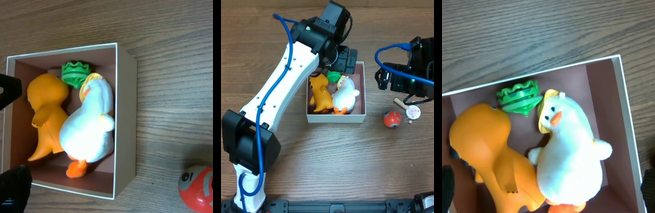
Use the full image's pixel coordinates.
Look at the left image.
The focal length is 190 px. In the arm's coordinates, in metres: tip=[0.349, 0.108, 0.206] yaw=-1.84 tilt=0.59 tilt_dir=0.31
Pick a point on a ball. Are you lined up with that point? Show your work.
Ball: pixel (200, 189)
Going straight down, the gripper lands at: (167, 135)
Offset right in the picture ≈ 0.044 m
Offset up in the picture ≈ -0.055 m
Picture right, in the arm's axes = (cos(yaw), sin(yaw)) = (cos(-1.84), sin(-1.84)) = (-0.266, -0.964)
Picture up, in the arm's axes = (-sin(yaw), cos(yaw)) = (0.964, -0.266)
Move = offset right * picture right + offset up * picture up = 0.044 * (-0.266, -0.964) + (-0.055) * (0.964, -0.266) = (-0.065, -0.028) m
Goal = tip + move = (0.349, 0.108) + (-0.065, -0.028) = (0.284, 0.080) m
Distance to move = sqrt((-0.065)^2 + (-0.028)^2) = 0.071 m
Lined up (within 0.02 m)? 0.071 >= 0.02, so no
